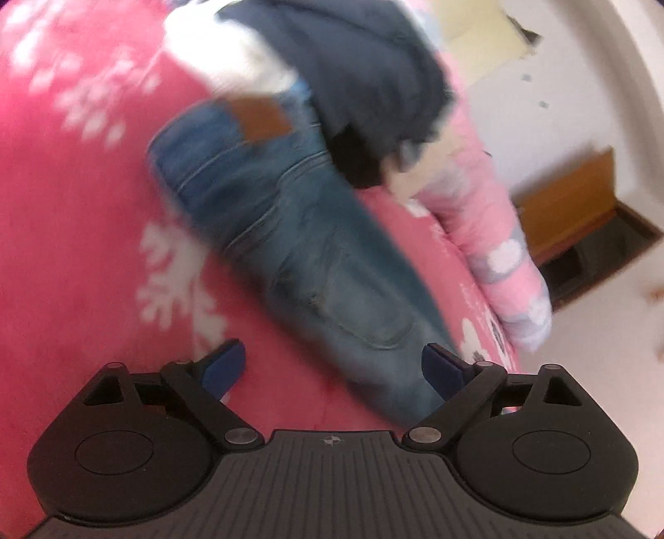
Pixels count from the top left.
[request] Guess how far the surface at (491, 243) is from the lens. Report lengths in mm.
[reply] Approximately 782 mm
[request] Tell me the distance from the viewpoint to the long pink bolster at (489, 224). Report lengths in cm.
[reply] Approximately 74.9 cm
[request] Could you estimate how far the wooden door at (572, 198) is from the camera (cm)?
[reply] Approximately 197.6 cm
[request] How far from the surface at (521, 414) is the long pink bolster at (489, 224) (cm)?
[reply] Approximately 79.6 cm
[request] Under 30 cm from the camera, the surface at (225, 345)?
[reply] Yes
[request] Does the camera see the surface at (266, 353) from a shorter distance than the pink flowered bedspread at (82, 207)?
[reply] No
